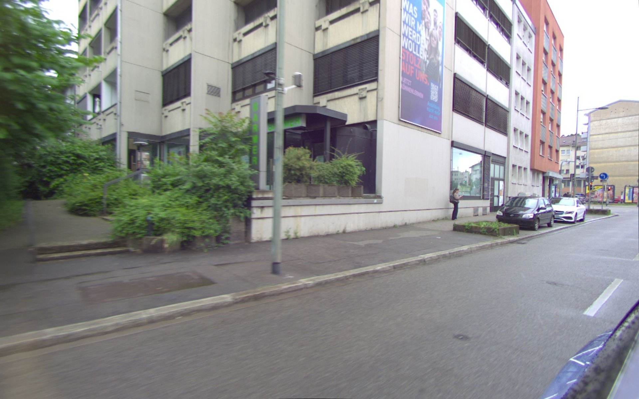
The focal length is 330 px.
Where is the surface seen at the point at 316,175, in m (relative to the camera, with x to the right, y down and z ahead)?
(0.04, -0.66, 10.92)

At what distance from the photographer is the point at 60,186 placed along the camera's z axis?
14.2 metres

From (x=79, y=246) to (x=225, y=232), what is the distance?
115 inches

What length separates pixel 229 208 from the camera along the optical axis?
8.26 meters

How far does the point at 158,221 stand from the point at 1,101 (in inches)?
133

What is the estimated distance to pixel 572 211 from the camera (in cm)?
1825

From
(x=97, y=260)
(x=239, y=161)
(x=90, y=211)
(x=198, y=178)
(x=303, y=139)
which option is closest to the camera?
(x=97, y=260)

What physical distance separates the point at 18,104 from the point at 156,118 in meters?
13.4

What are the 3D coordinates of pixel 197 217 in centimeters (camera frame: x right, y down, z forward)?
(-270, 49, 757)

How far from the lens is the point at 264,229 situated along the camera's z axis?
8.81 meters

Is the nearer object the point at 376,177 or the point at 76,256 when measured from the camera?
the point at 76,256

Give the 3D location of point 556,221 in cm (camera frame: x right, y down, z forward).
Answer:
(1344, 137, 1836)

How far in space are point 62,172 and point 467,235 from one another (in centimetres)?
1702

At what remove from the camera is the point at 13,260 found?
574cm

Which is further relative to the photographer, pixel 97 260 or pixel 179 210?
pixel 179 210

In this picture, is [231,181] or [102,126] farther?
[102,126]

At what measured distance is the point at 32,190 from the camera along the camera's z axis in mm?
17310

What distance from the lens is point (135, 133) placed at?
17.4 metres

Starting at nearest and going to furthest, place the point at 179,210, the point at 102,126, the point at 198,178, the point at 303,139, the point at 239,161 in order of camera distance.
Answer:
the point at 179,210 < the point at 198,178 < the point at 239,161 < the point at 303,139 < the point at 102,126

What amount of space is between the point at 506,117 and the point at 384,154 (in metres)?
16.4

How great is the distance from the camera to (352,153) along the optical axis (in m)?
12.2

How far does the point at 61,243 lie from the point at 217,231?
299 centimetres

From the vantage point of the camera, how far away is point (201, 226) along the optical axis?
7560mm
